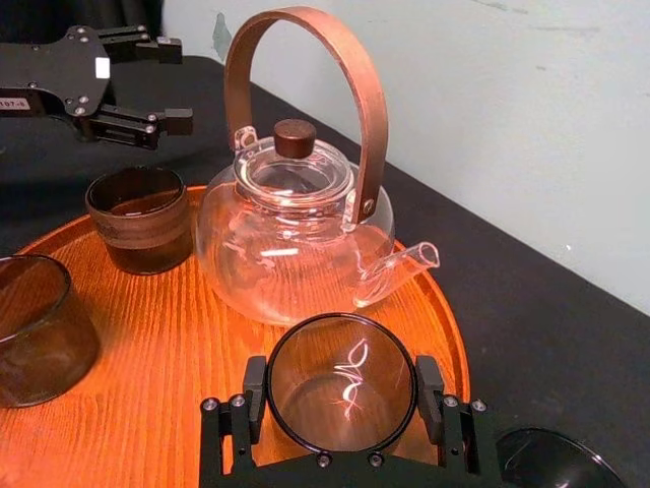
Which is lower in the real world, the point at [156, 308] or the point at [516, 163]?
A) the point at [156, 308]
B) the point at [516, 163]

A)

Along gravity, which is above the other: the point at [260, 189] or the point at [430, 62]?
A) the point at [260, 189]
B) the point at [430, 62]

B)

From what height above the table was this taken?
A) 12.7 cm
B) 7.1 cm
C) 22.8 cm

C)

